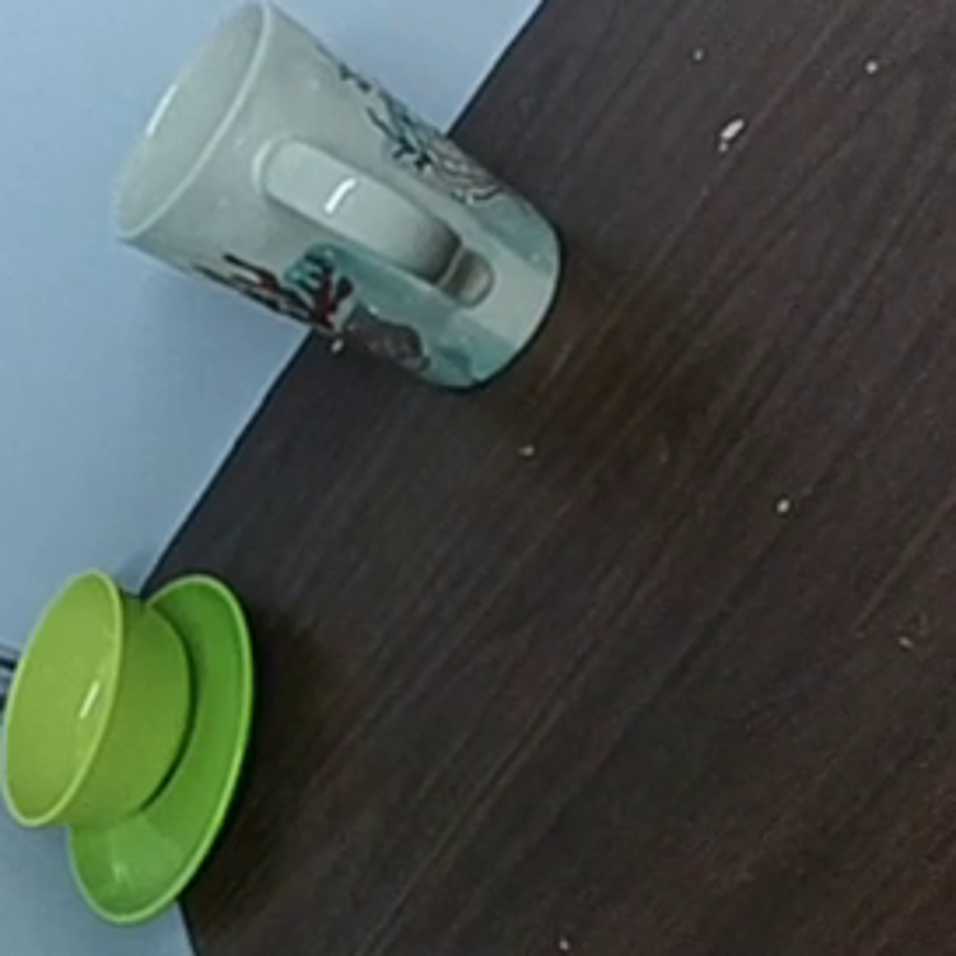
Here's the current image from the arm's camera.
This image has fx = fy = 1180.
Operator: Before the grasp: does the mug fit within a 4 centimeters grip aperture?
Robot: no
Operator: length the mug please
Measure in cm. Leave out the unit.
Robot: 15.6
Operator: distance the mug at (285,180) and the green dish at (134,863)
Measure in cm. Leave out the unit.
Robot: 29.8
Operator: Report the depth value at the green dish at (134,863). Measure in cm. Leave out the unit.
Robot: 46.3
